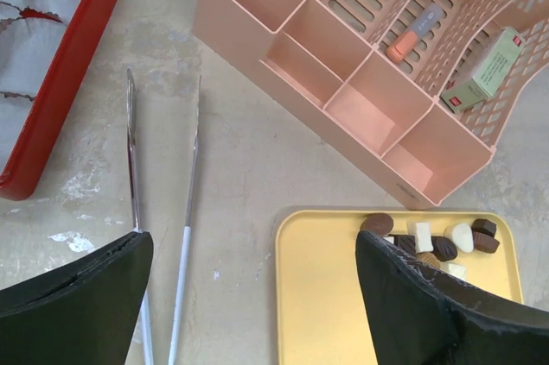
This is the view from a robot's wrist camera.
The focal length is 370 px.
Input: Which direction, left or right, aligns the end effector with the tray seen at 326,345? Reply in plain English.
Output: Going by the photo, right.
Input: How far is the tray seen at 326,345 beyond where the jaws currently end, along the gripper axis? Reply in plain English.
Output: Roughly 4.2 cm.
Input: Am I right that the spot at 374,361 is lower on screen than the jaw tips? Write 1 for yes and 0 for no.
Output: 1.
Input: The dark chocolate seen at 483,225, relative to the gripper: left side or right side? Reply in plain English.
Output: Right!
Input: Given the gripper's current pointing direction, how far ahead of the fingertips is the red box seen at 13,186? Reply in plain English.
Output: Still 10.3 cm.
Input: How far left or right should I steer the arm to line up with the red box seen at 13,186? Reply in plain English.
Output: 19.0 cm left, approximately.
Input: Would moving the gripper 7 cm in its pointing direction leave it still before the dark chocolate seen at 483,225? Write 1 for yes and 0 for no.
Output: 1
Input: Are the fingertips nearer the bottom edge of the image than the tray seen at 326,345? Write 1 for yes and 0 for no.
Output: 0.
